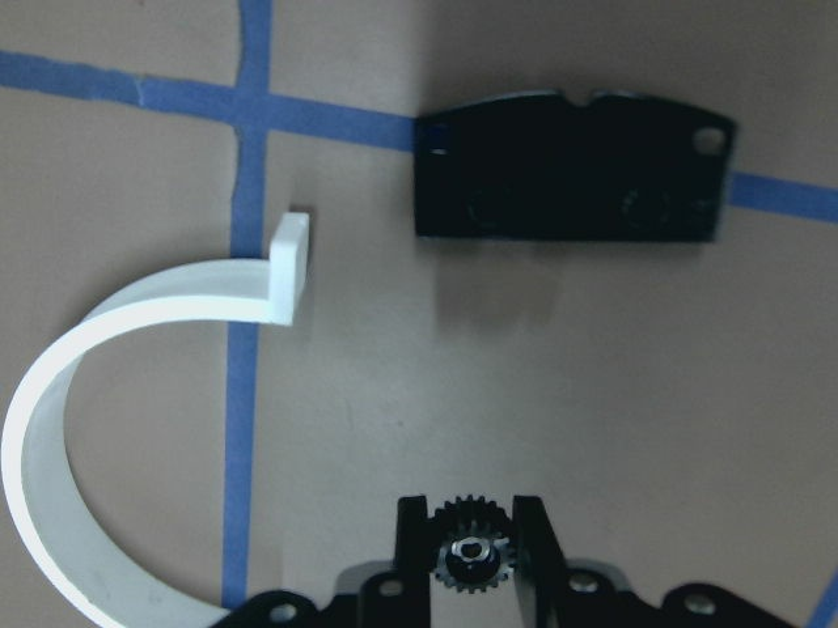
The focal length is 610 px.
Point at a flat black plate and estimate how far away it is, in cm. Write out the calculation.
Location: (568, 169)
Edge pixels: (413, 165), (728, 169)
Size in the image = sqrt((728 - 413)^2 + (169 - 165)^2) = 315 px
True size ≈ 8.7 cm
Depth = focal length * true size / size in the image = 610 * 8.7 / 315 = 16.8 cm
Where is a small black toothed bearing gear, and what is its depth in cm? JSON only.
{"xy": [472, 564], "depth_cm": 15.3}
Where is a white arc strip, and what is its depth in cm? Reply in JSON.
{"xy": [110, 326], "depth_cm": 16.8}
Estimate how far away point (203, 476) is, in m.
0.215
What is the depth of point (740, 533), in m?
0.224
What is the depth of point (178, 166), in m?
0.172
